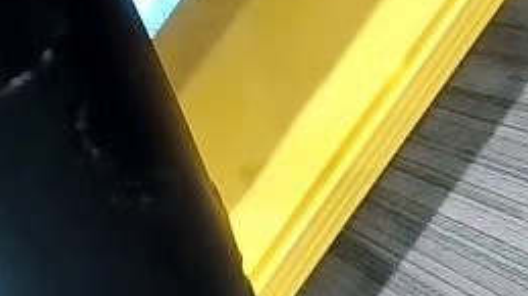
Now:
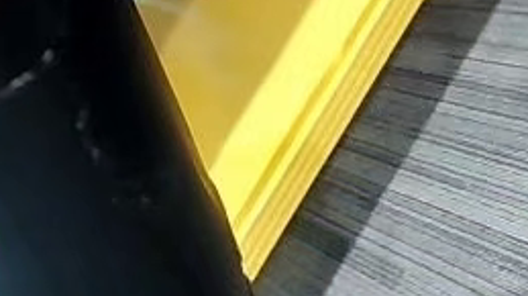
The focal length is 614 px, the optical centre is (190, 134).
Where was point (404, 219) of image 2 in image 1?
[455, 246]
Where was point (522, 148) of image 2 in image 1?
out of view
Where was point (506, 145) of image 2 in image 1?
out of view
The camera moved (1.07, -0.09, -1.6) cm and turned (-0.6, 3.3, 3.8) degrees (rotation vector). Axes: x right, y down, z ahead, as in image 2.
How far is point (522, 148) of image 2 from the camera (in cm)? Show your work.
Same point in image 1: out of view, so can't triangulate
Estimated depth: about 65.2 cm
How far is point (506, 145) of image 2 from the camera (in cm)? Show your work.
Same point in image 1: out of view, so can't triangulate
Estimated depth: about 66.2 cm
